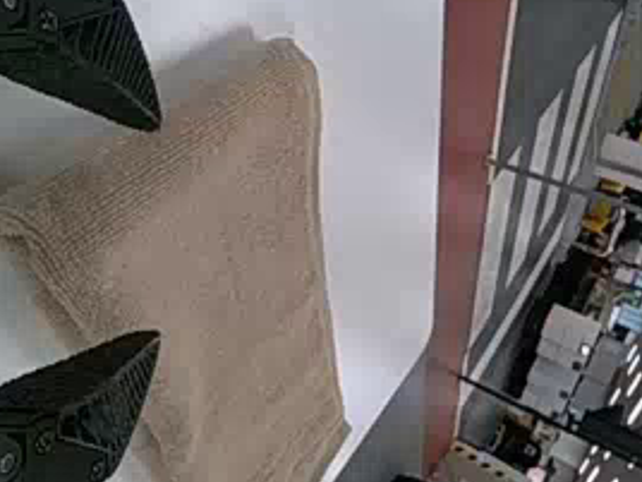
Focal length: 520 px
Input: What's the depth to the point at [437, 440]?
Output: It's roughly 572.2 cm from the lens.
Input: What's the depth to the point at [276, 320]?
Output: It's roughly 40.4 cm from the lens.
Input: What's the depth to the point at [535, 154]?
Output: It's roughly 455.5 cm from the lens.
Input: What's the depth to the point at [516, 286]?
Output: It's roughly 615.6 cm from the lens.
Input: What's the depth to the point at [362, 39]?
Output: It's roughly 36.7 cm from the lens.
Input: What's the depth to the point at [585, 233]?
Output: It's roughly 833.4 cm from the lens.
